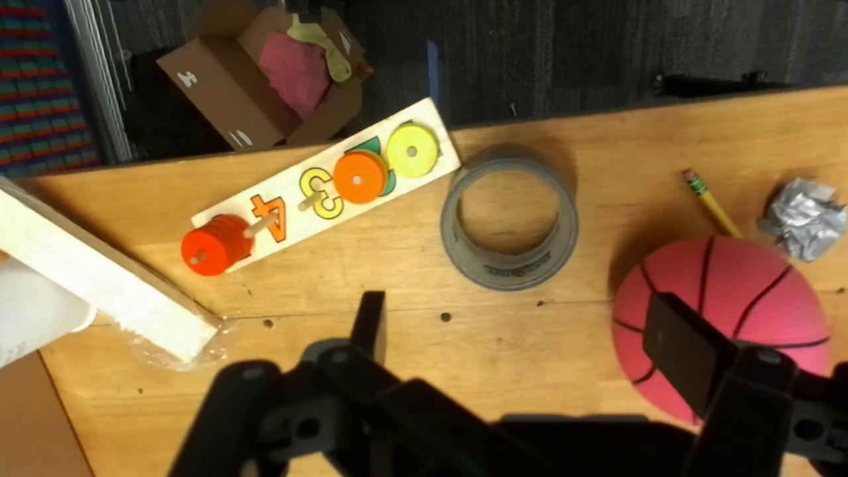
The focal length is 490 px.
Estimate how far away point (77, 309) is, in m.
0.432
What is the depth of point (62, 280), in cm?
40.7
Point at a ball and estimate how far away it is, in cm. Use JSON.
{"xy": [734, 280], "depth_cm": 27.4}
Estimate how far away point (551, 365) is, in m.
0.408
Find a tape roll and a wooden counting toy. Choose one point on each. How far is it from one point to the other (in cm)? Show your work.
Tape roll: at (501, 272), depth ≈ 34.6 cm
Wooden counting toy: at (395, 156), depth ≈ 33.6 cm
Offset in the image plane ≈ 11.0 cm
Depth offset = 34.6 − 33.6 = 1.0 cm
Total distance = √(offset in the image plane² + depth offset²) = √(11.0² + 1.0²) = 11.0 cm
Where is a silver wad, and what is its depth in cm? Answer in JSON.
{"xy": [805, 217], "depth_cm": 31.7}
